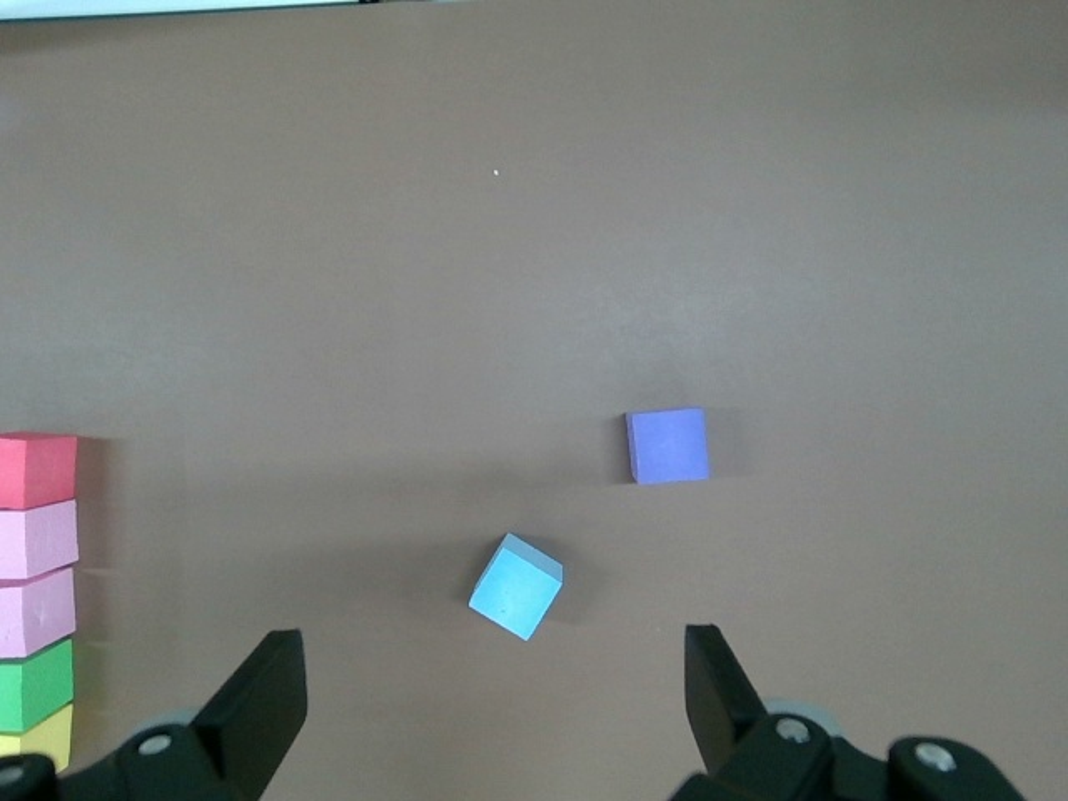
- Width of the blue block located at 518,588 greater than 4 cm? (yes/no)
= Yes.
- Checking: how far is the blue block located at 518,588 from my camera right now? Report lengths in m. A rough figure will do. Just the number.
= 0.55
